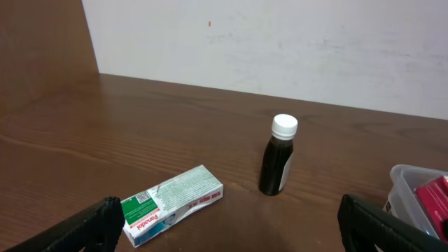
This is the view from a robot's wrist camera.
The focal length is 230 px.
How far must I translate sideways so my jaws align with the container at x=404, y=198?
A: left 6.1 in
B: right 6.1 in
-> B
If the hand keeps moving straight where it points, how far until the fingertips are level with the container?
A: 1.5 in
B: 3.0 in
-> B
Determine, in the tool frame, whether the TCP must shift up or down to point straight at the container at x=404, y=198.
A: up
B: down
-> B
